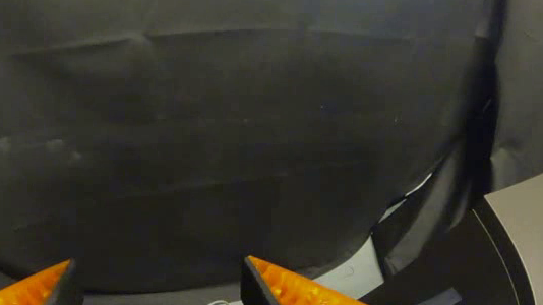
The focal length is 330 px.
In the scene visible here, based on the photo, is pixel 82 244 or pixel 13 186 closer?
pixel 13 186

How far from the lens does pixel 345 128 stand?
789 mm

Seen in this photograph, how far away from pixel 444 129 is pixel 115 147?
3.158 ft

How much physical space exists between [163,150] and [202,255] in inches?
16.65

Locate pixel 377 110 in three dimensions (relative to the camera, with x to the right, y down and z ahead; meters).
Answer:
(0.270, -0.112, 0.796)

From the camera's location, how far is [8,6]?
32.1 centimetres

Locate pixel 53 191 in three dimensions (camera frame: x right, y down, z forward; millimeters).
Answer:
(-411, 95, 537)

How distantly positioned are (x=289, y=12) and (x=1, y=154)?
599 mm

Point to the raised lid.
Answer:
(524, 251)

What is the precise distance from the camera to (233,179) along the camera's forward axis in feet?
2.44

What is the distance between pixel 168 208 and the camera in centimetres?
71.6

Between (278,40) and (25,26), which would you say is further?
(278,40)

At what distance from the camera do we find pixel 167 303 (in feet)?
3.01

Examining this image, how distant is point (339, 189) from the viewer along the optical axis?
926 millimetres

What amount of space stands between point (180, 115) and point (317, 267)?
0.89 meters

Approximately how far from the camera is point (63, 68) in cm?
43.3

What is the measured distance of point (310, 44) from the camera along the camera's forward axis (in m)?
0.62

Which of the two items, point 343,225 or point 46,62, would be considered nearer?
point 46,62
